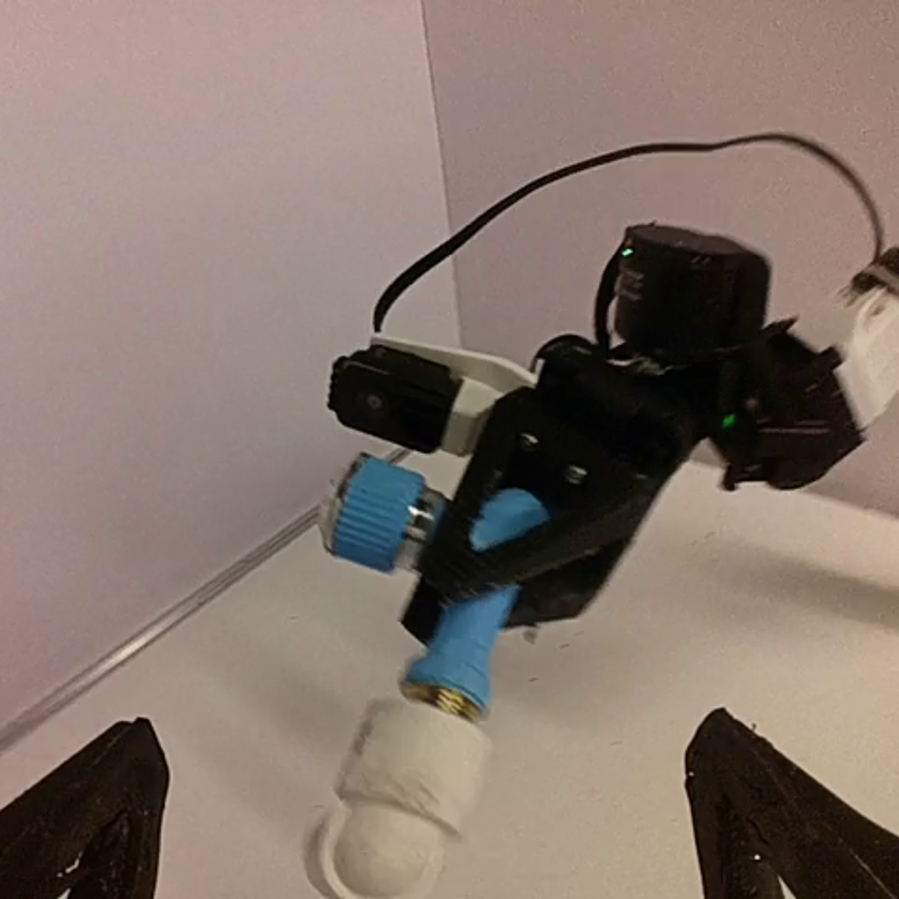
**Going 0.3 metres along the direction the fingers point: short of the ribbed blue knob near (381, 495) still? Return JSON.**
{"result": false}

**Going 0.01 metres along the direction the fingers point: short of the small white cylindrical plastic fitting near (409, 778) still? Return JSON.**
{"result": true}

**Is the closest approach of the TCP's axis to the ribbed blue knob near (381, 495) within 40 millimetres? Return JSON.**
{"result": true}

